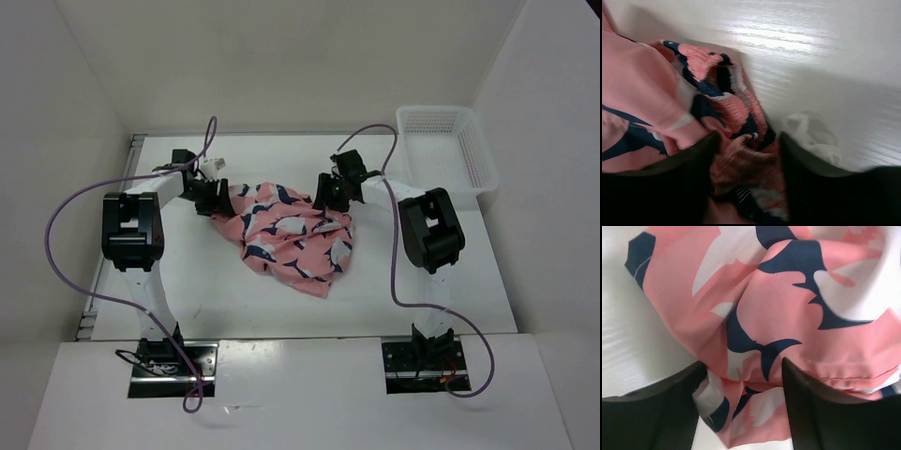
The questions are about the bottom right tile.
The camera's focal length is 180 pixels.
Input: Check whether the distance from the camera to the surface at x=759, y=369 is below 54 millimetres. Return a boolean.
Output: false
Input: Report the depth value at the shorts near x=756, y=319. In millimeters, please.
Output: approx. 113 millimetres
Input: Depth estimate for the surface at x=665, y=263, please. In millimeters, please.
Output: approx. 100 millimetres
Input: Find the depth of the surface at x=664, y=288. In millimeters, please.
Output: approx. 103 millimetres
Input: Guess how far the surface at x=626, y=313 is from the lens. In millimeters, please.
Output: approx. 112 millimetres
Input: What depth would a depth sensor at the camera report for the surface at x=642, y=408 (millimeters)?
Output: approx. 61 millimetres
